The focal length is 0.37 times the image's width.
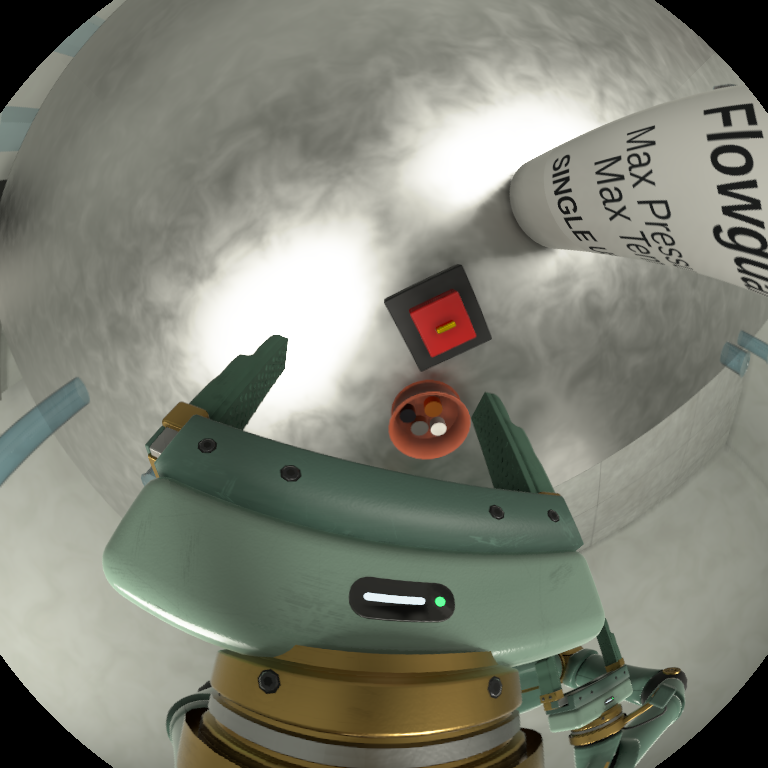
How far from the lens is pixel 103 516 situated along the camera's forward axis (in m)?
1.324

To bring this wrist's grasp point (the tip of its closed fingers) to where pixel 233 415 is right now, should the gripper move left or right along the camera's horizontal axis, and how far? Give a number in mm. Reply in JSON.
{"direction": "left", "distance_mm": 55}

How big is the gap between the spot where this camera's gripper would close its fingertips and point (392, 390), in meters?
0.194

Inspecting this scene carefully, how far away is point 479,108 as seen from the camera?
0.190m

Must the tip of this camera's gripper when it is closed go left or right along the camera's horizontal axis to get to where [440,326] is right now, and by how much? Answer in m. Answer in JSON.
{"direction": "right", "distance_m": 0.053}

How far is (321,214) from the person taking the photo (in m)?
0.255

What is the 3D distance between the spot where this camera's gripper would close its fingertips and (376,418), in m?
0.218

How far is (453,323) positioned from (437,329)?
1.6 cm

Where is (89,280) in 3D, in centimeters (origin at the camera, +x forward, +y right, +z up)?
(26.4, -49.3, 17.3)

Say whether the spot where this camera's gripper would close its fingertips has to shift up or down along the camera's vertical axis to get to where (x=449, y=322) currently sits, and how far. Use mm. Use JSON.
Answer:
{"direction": "up", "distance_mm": 57}

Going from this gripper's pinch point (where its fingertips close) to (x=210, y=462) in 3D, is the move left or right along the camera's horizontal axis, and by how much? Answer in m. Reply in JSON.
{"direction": "left", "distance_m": 0.038}

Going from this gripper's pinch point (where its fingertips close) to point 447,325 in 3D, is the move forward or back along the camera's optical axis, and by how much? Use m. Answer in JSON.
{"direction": "forward", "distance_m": 0.107}

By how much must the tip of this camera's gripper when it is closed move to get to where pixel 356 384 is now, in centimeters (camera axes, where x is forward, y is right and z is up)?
(19.1, -3.4, -0.3)

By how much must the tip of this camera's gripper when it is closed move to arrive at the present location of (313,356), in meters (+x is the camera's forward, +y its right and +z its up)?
(0.175, -0.085, 0.031)

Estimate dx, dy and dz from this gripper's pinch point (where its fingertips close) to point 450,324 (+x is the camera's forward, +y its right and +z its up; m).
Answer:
(0.107, 0.062, 0.054)

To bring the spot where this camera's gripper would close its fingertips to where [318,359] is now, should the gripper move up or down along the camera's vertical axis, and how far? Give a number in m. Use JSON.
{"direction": "up", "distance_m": 0.027}

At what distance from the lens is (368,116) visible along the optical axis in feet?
0.663

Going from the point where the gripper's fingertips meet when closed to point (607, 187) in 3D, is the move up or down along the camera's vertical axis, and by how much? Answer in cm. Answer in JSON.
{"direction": "up", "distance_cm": 11.5}
